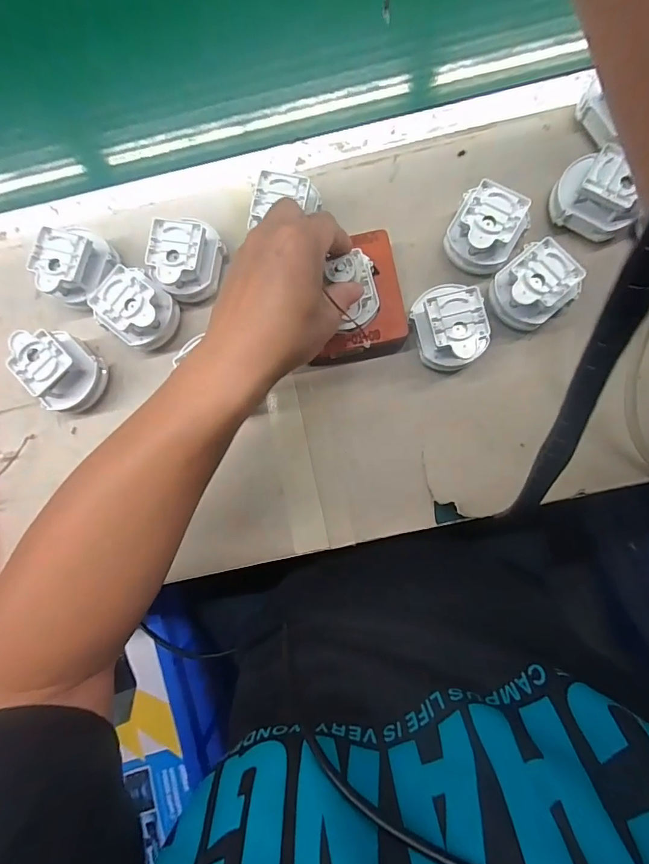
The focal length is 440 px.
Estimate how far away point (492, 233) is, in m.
0.356
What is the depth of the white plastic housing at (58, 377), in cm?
39.0
